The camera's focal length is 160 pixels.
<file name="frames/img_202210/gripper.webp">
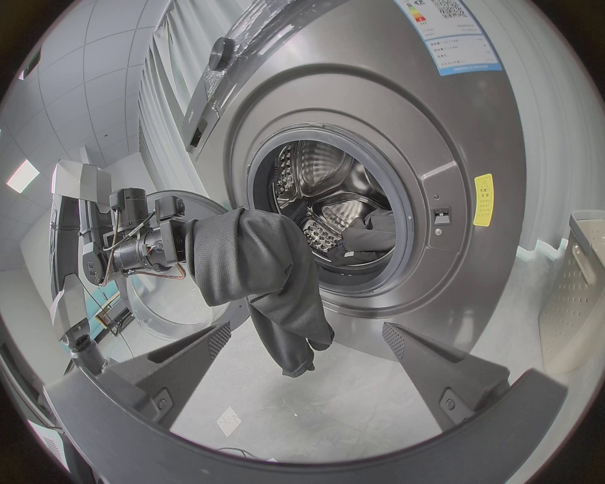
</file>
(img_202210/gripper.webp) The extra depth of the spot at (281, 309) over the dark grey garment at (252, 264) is 3.7 centimetres.
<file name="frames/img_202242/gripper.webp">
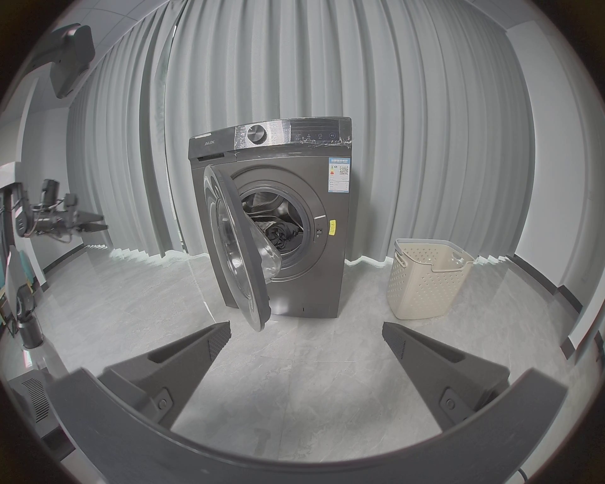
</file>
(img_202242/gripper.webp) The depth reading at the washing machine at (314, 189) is 51.4 centimetres.
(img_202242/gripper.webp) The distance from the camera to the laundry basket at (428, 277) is 58.2 centimetres.
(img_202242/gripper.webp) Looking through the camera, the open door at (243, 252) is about 24.8 centimetres away.
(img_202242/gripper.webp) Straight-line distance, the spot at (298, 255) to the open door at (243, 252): 38.6 centimetres.
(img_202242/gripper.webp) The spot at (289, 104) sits 82.8 centimetres from the camera.
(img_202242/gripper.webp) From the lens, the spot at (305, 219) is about 56.4 centimetres away.
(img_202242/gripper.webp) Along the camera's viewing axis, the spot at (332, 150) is 45.3 centimetres out.
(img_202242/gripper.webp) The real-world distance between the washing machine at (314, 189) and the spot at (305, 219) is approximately 11.0 centimetres.
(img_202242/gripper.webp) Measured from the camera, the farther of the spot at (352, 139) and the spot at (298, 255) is the spot at (352, 139).
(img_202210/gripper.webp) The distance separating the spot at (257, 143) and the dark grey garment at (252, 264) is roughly 20.7 centimetres.
